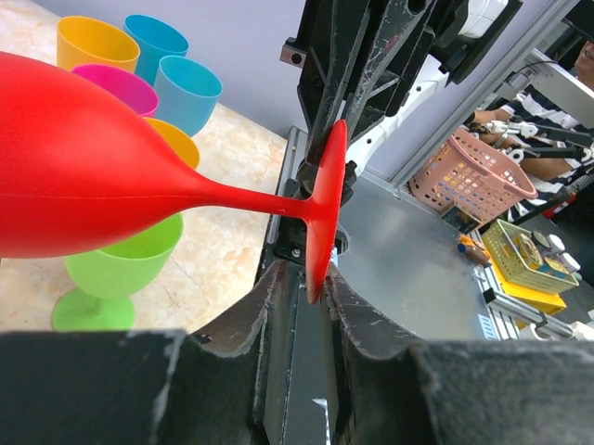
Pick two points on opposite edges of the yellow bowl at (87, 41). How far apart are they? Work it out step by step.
Physical span ≈ 8.5 cm
Edge pixels: (58, 42), (137, 45)
Apparent span = √((137 - 58)² + (45 - 42)²) = 79 px
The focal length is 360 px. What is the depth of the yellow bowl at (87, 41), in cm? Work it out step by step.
Depth = focal length · physical span / apparent span = 360 · 8.5 / 79 = 38.7 cm
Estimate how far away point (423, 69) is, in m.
0.508
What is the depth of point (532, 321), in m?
0.803
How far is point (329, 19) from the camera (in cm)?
18.2
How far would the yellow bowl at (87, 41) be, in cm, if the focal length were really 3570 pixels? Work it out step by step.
Depth = focal length · physical span / apparent span = 3570 · 8.5 / 79 = 384.1 cm
